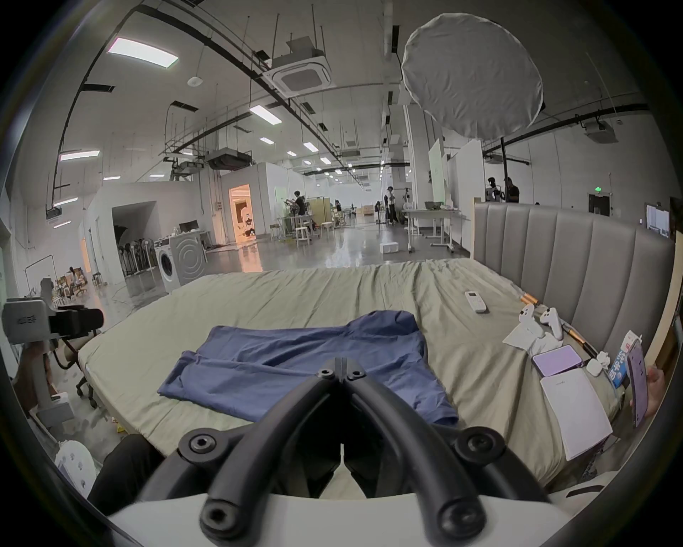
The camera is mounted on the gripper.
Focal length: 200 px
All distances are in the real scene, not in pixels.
Between the point at (374, 205) and the point at (215, 281), the distance is 7.07 m.
Between the point at (511, 330) and the point at (308, 185), the distance is 8.16 m.
Between the point at (217, 343) and the point at (316, 105), the distance is 8.35 m.
The depth at the point at (511, 330) is 0.43 m.
From the viewpoint, the point at (259, 146) is farther than the point at (316, 105) by approximately 0.94 m.
From the look of it, the point at (374, 205) is 7.39 m from the camera.
Seen from the camera, the point at (215, 281) lies at a depth of 1.17 m.
Of the point at (308, 185) and the point at (217, 343), the lower depth value goes to the point at (217, 343).
